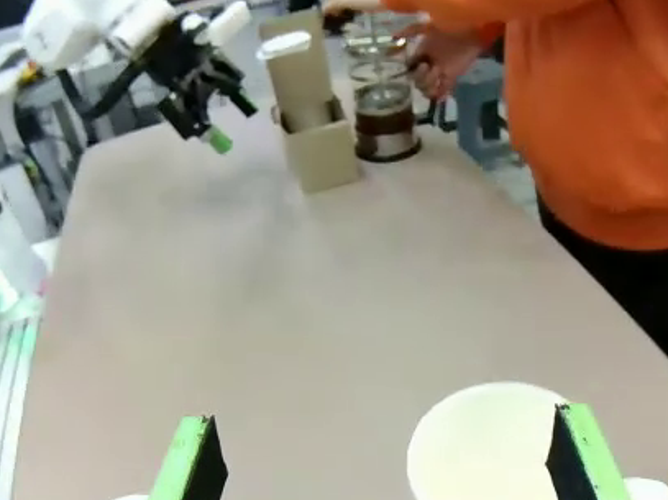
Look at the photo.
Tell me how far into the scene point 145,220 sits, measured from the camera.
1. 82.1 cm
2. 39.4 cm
1
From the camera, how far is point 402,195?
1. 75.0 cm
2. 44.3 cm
1
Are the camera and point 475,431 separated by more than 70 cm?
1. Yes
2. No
2
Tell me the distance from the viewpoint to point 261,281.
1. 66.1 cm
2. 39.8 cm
1
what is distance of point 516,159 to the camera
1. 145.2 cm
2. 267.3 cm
2
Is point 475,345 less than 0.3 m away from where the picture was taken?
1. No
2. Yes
1
